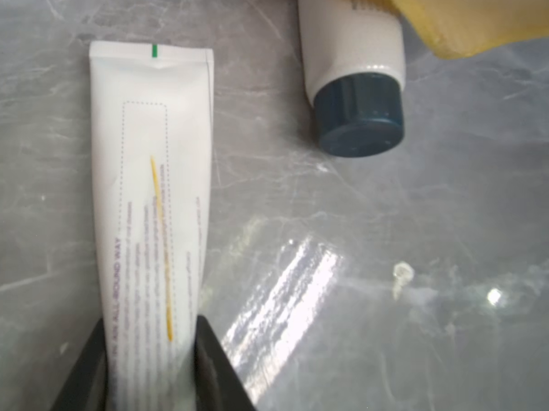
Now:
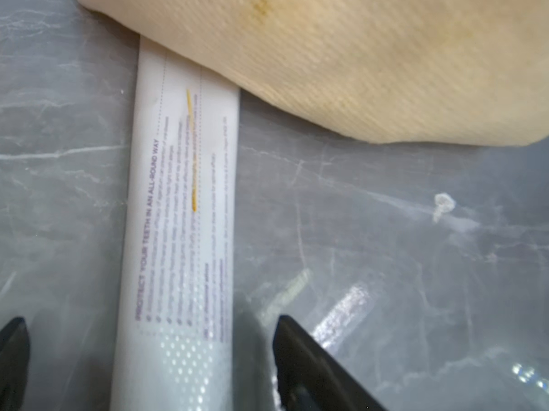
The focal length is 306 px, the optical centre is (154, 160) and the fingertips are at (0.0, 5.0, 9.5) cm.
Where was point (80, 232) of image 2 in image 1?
[5, 403]
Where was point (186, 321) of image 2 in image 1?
out of view
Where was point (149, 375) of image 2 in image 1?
out of view
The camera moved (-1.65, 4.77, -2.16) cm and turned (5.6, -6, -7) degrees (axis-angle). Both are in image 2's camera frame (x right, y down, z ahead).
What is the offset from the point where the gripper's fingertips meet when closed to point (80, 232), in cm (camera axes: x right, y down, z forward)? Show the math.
Same point in image 1: (5, 403)
Lens distortion: small
Without the rotation = (5, 403) rotated by (-5.6, 6, 7) degrees = (2, 422)
Disparity in y = 422 - 232 = 190 px
Pixels from centre = 422 - 160 = 262 px
Depth = (focal length * move down - pixels from centre * move ahead) / disparity = (306 * 4.77 - 262 * (-2.16)) / 190 = (1459.62 - (-565.92)) / 190 = 2025.54 / 190 = 10.7 cm
Right of the camera: about -2.6 cm
Down from the camera: about 2.3 cm
Offset = (right, down, depth) - fingertips = (-2.6, 2.3, 10.7) - (0.0, 5.0, 9.5) = (-2.6, -2.7, 1.2) cm
Between the fingers? no
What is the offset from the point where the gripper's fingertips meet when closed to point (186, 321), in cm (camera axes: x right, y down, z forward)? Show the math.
Same point in image 1: out of view, so can't triangulate
Depth: about 9.4 cm
Right of the camera: about 1.0 cm
Down from the camera: about 4.7 cm
Offset = (right, down, depth) - fingertips = (1.0, 4.7, 9.4) - (0.0, 5.0, 9.5) = (1.0, -0.3, -0.1) cm
Between the fingers? yes
